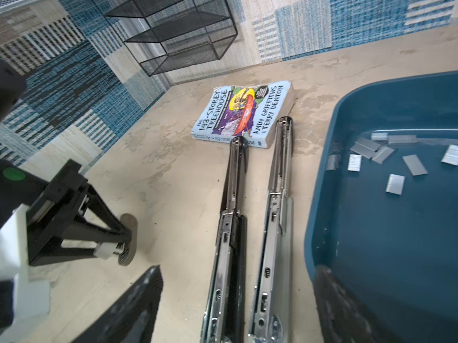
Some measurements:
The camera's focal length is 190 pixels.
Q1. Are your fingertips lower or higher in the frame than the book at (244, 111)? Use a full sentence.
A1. In the frame, the fingertips appear lower than the book at (244, 111).

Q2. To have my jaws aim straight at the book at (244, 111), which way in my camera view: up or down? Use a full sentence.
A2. In the camera picture, the jaws need to travel toward the book at (244, 111) by going up.

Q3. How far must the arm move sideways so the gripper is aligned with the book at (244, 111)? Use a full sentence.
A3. For the fingers to line up with the book at (244, 111), the hand should shift 0.6 inches right.

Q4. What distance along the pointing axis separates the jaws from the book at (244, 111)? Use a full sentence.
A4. The book at (244, 111) lies ahead of the gripper tips, along the gripper axis, by 13.0 inches.

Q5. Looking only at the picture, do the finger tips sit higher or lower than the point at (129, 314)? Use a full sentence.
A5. The finger tips are higher in the picture.

